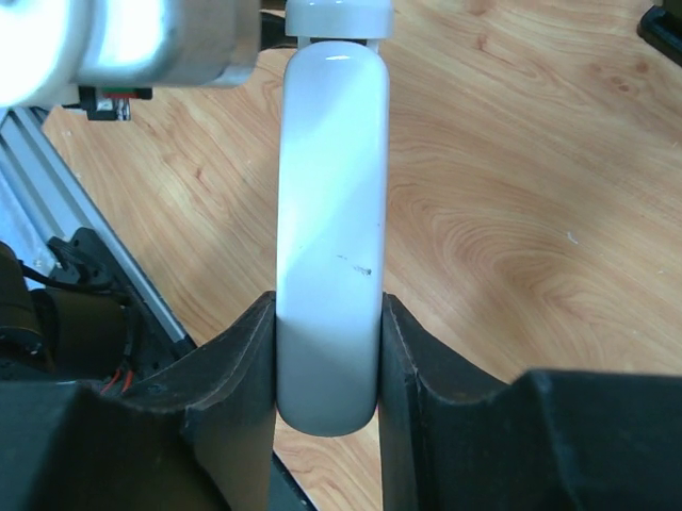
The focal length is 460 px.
Is it more than 0.3 meters from the camera to the point at (545,291)? Return a boolean.
False

Is it more than 0.05 meters from the camera to the point at (221,449)? Return a boolean.
True

Is it more than 0.2 meters from the camera to the point at (433,358)? Return a boolean.
False

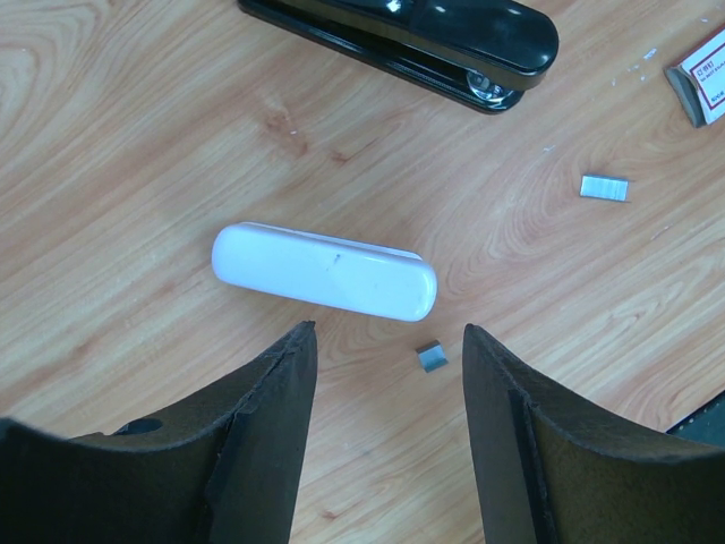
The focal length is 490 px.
Is it more than 0.1 meters from the camera to the point at (222,235)? Return a boolean.
True

Is it more than 0.7 meters from the camera to the point at (332,370)? Return a boolean.
False

Is it more than 0.049 meters from the camera to the point at (525,451)? Return a boolean.
True

